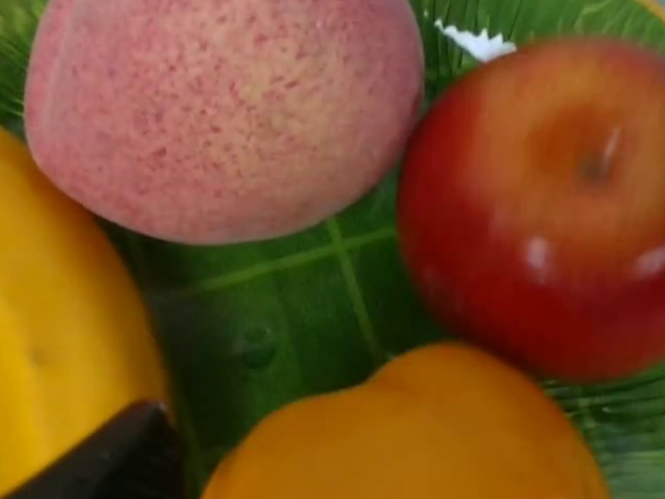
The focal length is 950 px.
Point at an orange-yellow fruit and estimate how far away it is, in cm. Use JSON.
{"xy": [408, 492], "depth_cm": 15.5}
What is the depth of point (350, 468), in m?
0.159
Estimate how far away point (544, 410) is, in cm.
17.9
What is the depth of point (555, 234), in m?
0.178
